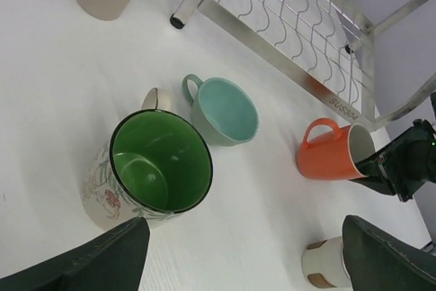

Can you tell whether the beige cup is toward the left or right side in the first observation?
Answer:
right
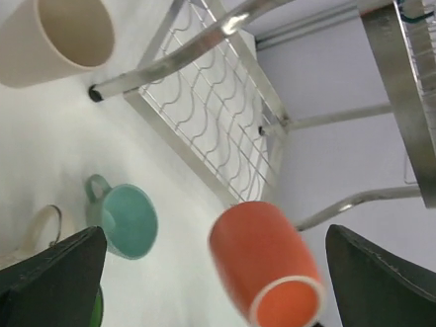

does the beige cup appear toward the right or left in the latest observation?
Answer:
left
